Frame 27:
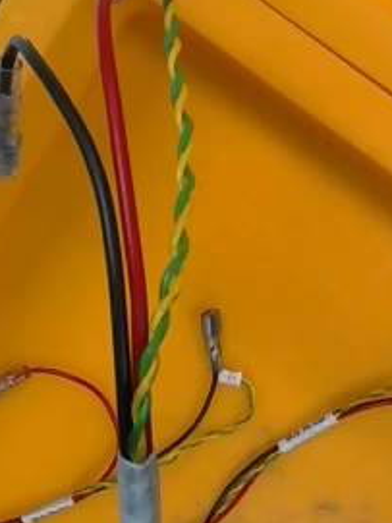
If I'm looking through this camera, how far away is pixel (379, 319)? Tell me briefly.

Somewhere near 27.3 cm.

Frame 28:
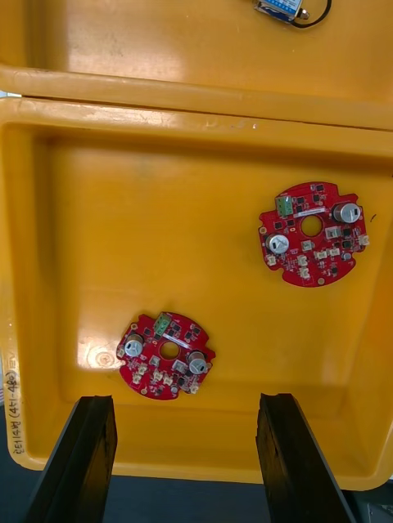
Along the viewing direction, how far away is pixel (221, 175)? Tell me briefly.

27.0 cm.

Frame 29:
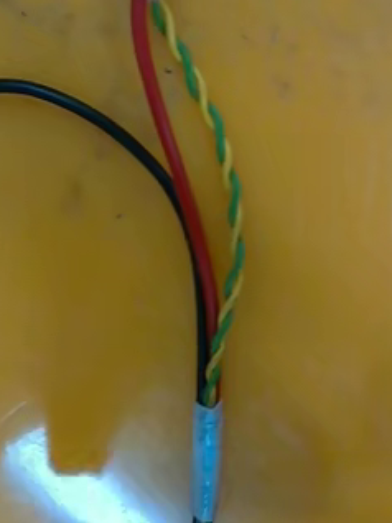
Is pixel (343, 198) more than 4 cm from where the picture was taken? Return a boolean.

True

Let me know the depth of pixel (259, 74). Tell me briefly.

Roughly 8.7 cm from the viewpoint.

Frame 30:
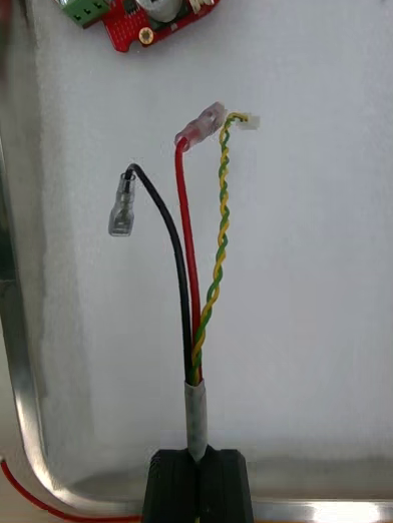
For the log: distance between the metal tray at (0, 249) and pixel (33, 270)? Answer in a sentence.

That's roughly 2.0 cm.

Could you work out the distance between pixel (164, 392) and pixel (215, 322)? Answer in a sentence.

That's roughly 4.5 cm.

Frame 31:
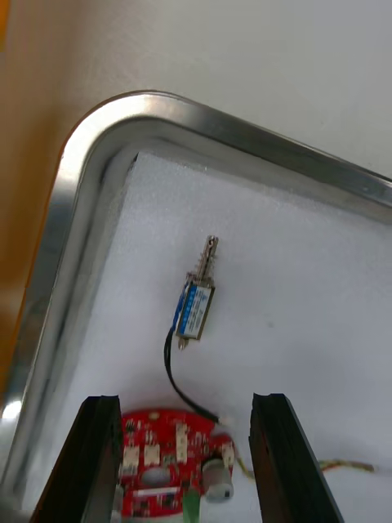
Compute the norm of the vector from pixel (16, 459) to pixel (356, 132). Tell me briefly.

Best guess: 25.1 cm.

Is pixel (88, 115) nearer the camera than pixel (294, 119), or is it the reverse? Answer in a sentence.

Pixel (88, 115) is closer.

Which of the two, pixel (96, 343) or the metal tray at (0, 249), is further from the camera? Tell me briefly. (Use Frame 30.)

Farther: pixel (96, 343)

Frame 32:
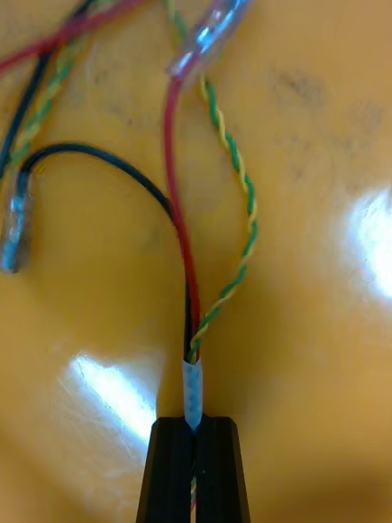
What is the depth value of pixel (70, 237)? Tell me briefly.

Approximately 8.0 cm.

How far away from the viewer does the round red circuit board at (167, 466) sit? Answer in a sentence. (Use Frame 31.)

I'd say 18.4 cm.

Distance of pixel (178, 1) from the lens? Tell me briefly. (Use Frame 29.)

Looks like 8.4 cm.

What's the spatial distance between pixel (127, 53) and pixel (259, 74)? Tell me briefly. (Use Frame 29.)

Around 1.8 cm, point to point.

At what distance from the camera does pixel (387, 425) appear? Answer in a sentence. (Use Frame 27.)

The depth is 28.4 cm.

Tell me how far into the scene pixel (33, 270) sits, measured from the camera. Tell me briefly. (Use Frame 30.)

Depth: 18.3 cm.

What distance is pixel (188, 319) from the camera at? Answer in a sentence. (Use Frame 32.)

Its depth is about 8.8 cm.

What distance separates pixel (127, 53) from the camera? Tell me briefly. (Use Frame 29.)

8.7 cm from the camera.

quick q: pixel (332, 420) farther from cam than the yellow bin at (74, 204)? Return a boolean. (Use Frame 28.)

True

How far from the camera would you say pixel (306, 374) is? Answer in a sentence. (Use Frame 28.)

It's about 33.1 cm away.

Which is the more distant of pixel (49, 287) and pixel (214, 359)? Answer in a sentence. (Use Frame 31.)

Pixel (214, 359) is farther.

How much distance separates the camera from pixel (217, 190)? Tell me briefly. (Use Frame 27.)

Somewhere near 26.5 cm.

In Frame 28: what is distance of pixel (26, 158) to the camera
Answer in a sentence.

The camera is 23.2 cm from pixel (26, 158).

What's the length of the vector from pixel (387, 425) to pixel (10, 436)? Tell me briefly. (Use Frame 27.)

Approximately 14.2 cm.

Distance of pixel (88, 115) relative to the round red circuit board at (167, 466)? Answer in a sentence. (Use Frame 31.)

I get 18.9 cm.

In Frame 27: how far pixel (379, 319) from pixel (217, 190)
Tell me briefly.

Somewhere around 7.3 cm.

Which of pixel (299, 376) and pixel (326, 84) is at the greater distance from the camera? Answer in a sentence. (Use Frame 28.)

Pixel (299, 376), it's more distant.

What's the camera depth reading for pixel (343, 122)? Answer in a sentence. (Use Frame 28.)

I'd estimate 20.0 cm.

